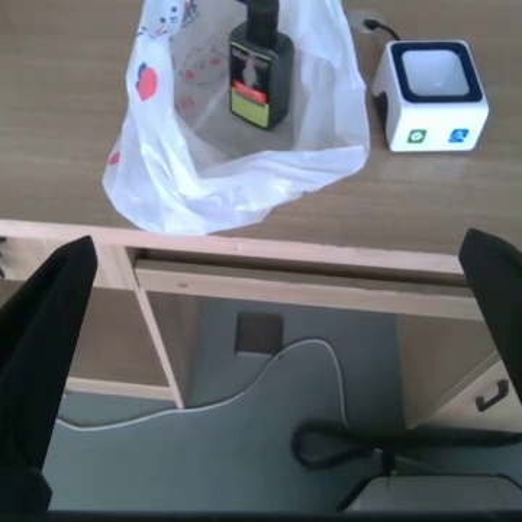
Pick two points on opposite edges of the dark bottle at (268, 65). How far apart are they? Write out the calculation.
Real span ≈ 6.6 cm
Endpoints: (229, 65), (292, 65)
Apparent span = 292 - 229 = 63 px
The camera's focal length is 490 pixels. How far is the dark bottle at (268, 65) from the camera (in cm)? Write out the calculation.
Depth = focal length * real span / apparent span = 490 * 6.6 / 63 = 51.3 cm
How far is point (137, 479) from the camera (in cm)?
102.2
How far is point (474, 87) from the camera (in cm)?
50.4
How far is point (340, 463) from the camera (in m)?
1.034
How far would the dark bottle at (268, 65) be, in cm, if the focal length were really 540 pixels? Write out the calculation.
Depth = focal length * real span / apparent span = 540 * 6.6 / 63 = 56.6 cm
